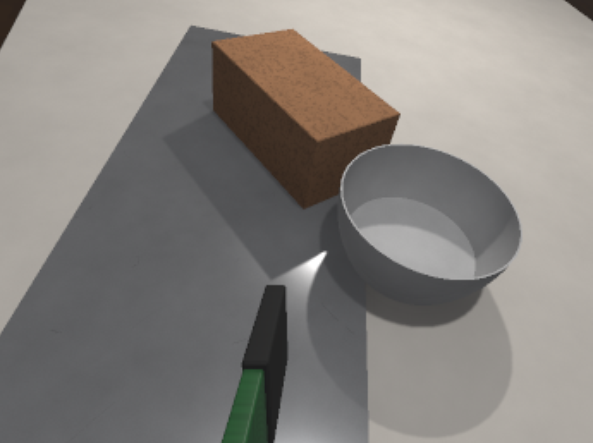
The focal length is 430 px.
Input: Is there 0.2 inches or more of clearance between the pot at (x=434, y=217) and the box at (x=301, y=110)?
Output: Yes
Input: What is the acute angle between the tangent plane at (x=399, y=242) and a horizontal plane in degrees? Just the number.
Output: 0
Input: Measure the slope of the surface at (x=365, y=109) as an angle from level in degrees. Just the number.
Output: 0
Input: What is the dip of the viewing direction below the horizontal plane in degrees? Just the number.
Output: 47
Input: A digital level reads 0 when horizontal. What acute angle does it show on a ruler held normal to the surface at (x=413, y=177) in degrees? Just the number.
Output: 16
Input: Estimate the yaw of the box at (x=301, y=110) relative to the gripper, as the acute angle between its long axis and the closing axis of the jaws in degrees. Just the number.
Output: 51
